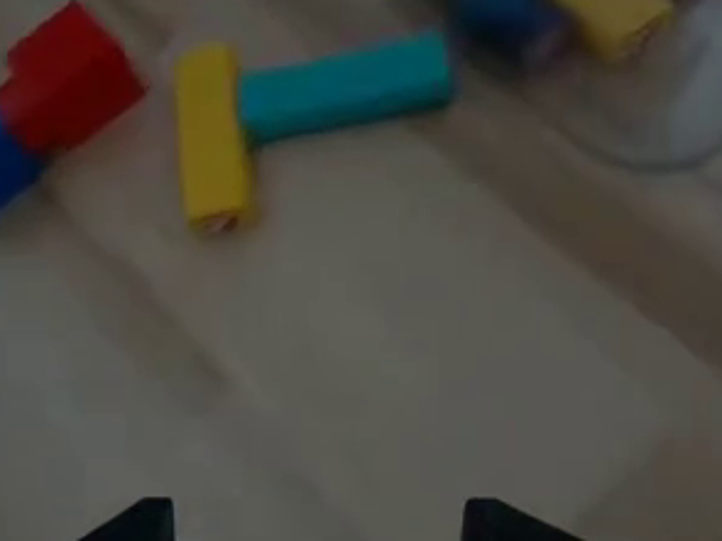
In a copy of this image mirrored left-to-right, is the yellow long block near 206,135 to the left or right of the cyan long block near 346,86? right
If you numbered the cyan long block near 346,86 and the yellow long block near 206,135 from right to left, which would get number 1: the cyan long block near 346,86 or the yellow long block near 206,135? the cyan long block
